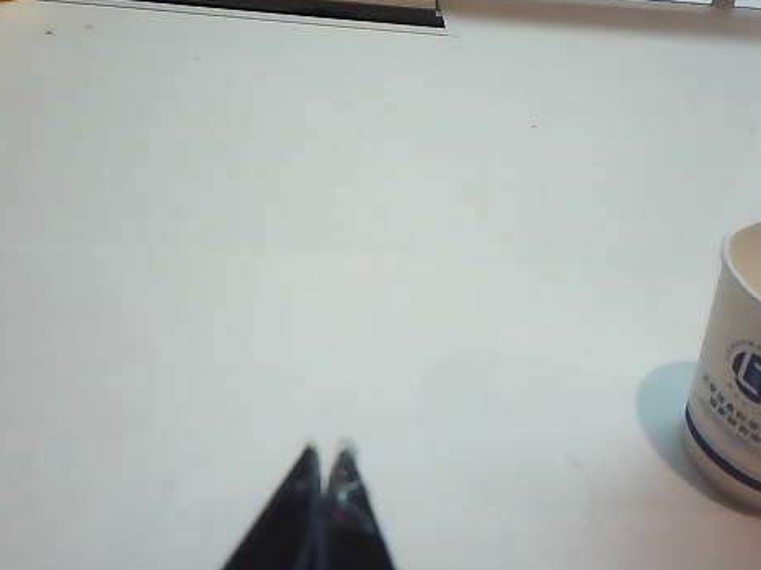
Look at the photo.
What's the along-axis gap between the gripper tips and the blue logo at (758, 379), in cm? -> 11.6 cm
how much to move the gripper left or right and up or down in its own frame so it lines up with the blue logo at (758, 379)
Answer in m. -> right: 0.125 m, down: 0.094 m
